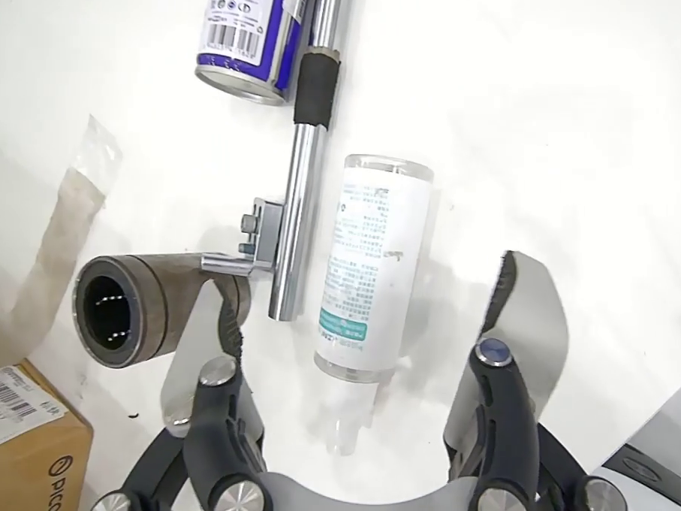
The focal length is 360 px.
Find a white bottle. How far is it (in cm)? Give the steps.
Position in the image: (385, 195)
Opposite edges: (322, 298), (406, 312)
Span in pixels = √((406 − 322)² + (312 − 298)²) = 85 px
True span ≈ 3.7 cm
Distance from the camera = focal length × true span ÷ span in pixels = 360 × 3.7 ÷ 85 = 15.7 cm
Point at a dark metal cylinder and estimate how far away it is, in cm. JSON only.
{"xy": [131, 302], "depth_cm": 15.4}
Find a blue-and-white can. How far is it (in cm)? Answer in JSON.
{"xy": [258, 4], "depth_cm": 15.3}
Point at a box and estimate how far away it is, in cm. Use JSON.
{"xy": [1, 500], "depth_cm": 22.7}
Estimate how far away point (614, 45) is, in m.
0.14
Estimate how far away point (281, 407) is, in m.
0.21
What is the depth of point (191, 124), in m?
0.22
